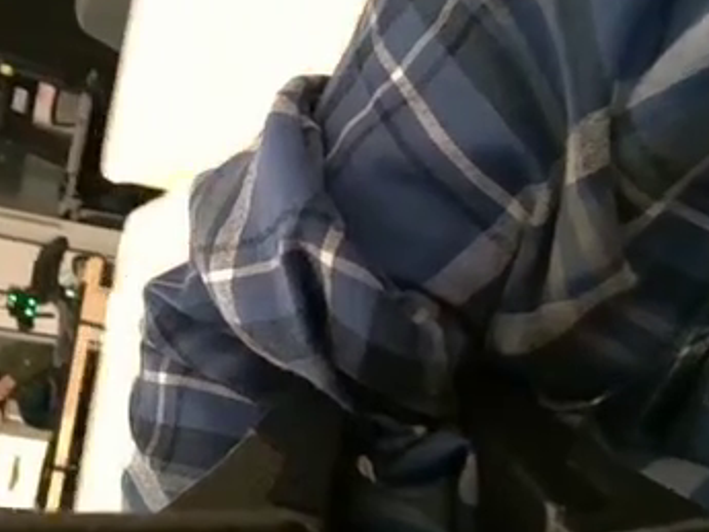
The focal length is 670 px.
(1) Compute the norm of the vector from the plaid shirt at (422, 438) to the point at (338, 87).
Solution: About 0.053 metres.
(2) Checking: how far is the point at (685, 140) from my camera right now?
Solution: About 0.085 metres.
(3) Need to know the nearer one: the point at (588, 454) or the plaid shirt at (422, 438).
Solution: The point at (588, 454).
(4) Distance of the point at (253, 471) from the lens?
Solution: About 0.066 metres.
